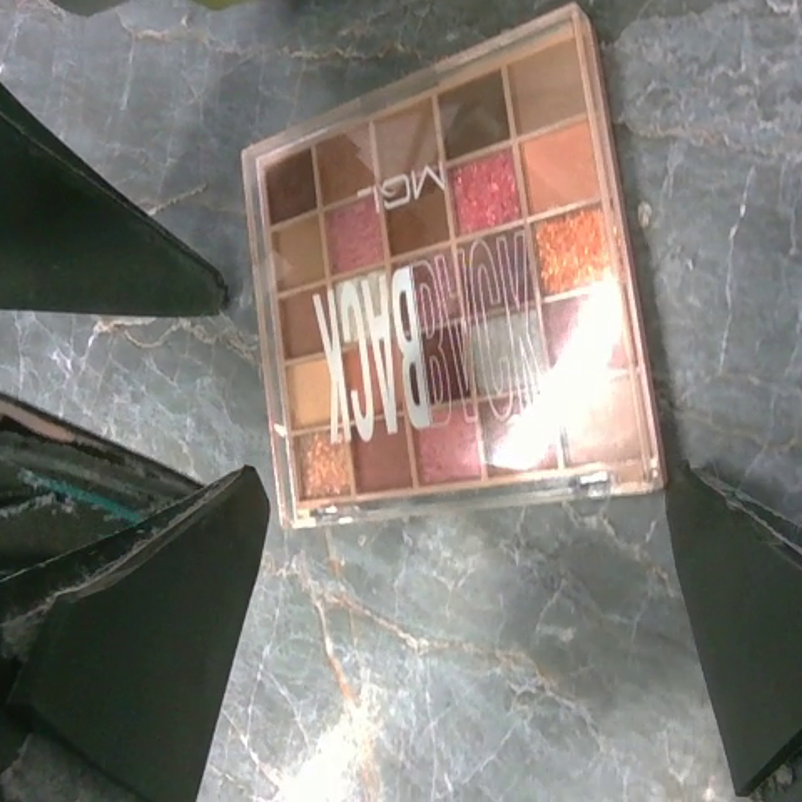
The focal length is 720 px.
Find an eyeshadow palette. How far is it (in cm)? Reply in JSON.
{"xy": [446, 288], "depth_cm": 17.7}
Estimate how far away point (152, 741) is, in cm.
9.7
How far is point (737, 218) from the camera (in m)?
0.149
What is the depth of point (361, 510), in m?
0.192
